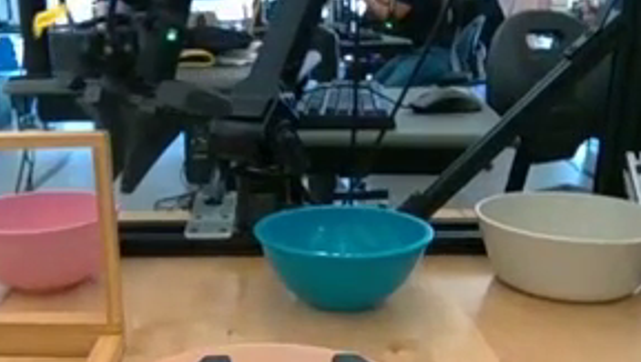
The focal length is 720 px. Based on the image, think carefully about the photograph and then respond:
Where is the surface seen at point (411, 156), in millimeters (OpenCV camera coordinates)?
(130, -33, 1110)

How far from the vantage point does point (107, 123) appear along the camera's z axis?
1.942 ft

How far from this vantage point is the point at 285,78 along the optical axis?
76.9 cm

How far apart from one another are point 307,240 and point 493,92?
2.684 feet

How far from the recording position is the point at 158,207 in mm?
967

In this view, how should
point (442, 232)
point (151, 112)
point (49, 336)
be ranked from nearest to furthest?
1. point (49, 336)
2. point (151, 112)
3. point (442, 232)

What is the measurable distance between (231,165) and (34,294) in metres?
0.251

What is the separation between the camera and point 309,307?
0.613m

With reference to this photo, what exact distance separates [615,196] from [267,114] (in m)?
0.354

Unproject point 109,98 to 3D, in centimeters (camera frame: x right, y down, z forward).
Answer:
(-17.4, -6.8, 58.5)

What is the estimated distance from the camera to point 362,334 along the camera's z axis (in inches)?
22.27

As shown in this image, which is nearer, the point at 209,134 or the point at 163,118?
the point at 163,118

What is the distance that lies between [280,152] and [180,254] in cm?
15.0

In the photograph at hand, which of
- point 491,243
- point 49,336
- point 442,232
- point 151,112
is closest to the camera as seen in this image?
point 49,336

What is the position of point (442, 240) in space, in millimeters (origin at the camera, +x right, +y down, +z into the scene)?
(124, 64, 771)

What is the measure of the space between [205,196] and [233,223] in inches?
3.59

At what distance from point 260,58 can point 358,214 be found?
0.195 metres

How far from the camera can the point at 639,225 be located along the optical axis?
692 millimetres

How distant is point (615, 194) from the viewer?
2.485 ft

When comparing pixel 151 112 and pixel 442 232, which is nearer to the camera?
pixel 151 112

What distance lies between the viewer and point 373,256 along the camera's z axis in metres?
0.581

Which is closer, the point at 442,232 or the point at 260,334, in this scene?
the point at 260,334

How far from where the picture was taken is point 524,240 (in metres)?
0.634
